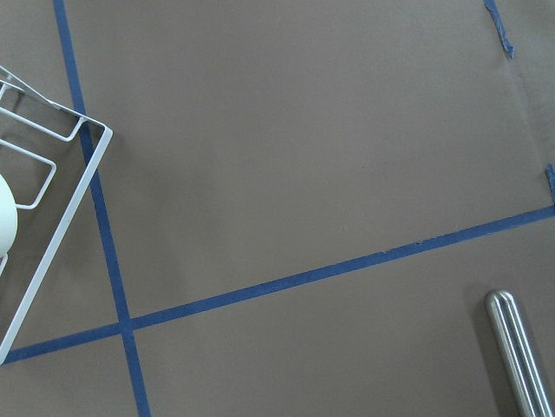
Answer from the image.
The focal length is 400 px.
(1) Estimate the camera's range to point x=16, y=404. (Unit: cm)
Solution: 34.0 cm.
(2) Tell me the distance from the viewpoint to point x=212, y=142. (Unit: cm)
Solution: 37.0 cm.
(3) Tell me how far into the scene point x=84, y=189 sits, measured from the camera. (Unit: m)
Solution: 0.363 m.
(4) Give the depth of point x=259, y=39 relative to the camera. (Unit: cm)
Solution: 38.3 cm.
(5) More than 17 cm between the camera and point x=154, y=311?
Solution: Yep.
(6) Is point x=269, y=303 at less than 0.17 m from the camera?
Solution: Nope.
